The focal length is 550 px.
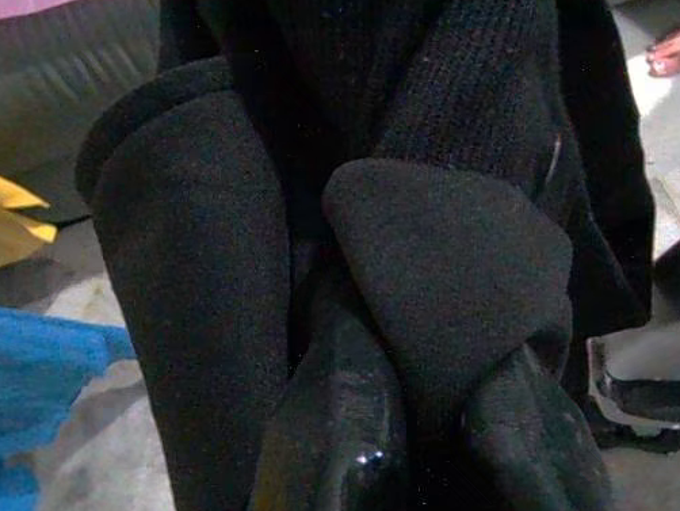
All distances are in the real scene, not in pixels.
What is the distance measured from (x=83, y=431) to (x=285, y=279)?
2.942 feet

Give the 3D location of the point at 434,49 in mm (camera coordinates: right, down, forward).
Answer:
(13, -29, 76)

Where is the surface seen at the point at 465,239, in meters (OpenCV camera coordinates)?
(0.016, -0.002, 0.070)

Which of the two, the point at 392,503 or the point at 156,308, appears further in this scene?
the point at 156,308

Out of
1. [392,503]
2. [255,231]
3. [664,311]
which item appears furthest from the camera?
[664,311]

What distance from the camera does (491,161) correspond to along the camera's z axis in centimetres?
7.8

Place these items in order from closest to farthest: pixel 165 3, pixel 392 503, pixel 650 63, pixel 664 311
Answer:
pixel 392 503, pixel 165 3, pixel 664 311, pixel 650 63

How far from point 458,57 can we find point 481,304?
35 mm

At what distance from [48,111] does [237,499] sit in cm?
76.8

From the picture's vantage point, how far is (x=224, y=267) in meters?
0.10

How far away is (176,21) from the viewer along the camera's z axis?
4.73 inches

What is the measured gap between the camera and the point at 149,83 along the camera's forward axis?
10.6 cm

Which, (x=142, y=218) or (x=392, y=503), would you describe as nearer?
(x=392, y=503)

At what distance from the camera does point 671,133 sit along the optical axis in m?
0.90

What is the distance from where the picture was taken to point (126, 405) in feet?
2.83

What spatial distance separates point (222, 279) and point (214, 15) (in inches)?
2.08

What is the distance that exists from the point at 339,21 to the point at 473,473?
0.07 m

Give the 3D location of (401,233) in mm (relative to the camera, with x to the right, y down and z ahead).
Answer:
(8, -3, 71)

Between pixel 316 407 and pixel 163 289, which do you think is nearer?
pixel 316 407

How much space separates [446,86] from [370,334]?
0.119ft

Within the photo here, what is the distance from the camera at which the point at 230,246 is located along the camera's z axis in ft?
0.32

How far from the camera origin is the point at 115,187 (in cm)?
10.9

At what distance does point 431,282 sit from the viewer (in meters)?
0.07
